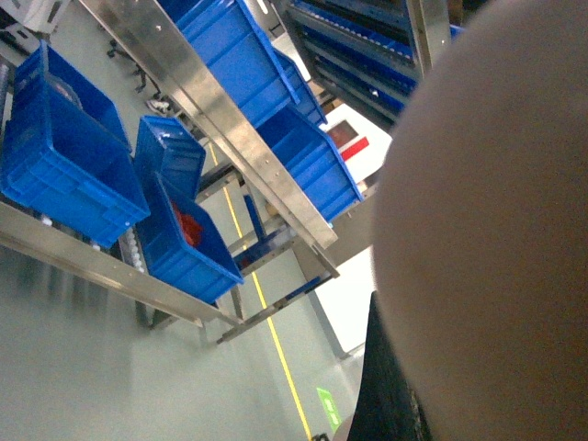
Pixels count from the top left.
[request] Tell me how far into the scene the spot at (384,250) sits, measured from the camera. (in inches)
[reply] 2.7
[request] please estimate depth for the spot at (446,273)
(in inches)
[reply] 2.2
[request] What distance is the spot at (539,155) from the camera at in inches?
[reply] 1.8
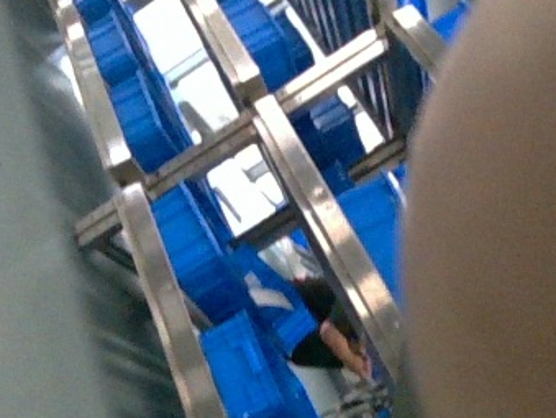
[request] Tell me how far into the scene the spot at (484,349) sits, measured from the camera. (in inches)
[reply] 2.4
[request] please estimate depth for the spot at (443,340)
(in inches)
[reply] 2.6
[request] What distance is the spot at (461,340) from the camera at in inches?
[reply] 2.5
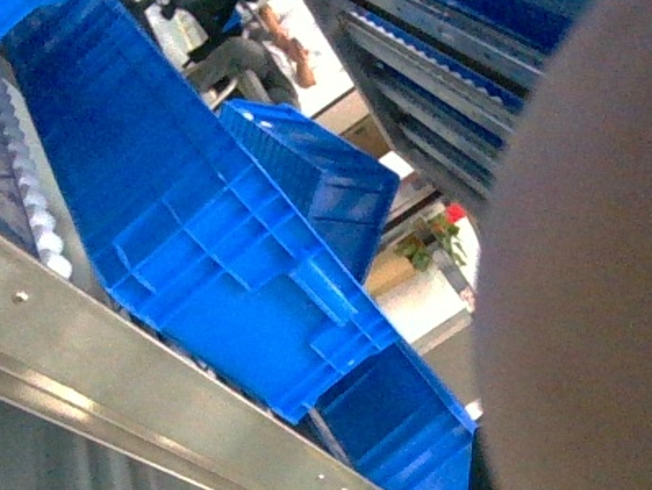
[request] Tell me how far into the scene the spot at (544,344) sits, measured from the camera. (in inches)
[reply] 2.6
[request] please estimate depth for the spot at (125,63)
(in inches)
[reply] 31.0
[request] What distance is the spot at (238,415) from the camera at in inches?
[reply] 24.4
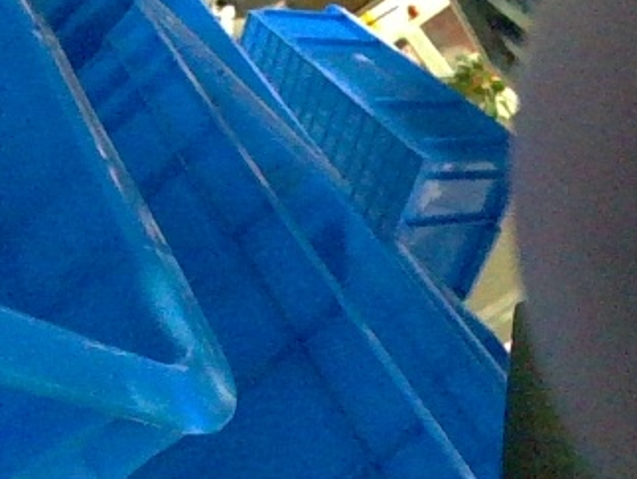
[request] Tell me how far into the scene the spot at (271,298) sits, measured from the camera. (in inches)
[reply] 14.8
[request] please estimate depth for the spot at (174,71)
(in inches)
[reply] 19.5
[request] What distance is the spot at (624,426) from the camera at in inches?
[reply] 2.8
